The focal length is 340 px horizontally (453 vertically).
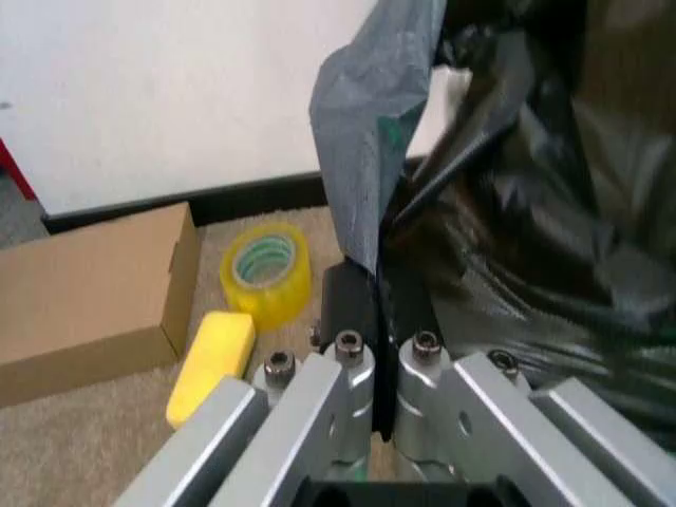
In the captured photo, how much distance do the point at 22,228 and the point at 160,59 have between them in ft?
1.482

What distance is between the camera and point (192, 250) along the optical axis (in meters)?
0.519

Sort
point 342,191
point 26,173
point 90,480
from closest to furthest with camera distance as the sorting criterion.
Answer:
point 342,191 → point 90,480 → point 26,173

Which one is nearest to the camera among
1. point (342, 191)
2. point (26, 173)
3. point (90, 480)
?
point (342, 191)

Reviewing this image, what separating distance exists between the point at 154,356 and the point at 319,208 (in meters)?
0.288

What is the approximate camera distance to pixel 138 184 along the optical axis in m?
0.546

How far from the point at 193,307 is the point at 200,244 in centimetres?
10.4

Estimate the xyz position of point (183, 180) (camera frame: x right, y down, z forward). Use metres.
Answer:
(-0.245, -0.090, 0.544)

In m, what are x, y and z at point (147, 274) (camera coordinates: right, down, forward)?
(-0.247, 0.019, 0.444)

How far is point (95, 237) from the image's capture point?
0.500 m

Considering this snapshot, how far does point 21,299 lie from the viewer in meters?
0.442

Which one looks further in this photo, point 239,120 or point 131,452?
point 239,120

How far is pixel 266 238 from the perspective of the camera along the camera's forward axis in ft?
1.586

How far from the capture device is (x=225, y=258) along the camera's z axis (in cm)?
46.6

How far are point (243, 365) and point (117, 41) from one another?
355mm

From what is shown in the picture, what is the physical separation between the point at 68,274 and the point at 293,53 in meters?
0.380

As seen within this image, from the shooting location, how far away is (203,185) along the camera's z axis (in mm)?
551

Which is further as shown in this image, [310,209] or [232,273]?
[310,209]

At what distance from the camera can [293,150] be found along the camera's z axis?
1.724 feet

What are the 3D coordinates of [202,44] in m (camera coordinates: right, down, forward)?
(-0.177, -0.207, 0.447)

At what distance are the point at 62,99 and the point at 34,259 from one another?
0.576 ft

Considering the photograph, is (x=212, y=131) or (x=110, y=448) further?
(x=212, y=131)

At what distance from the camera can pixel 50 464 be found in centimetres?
36.6
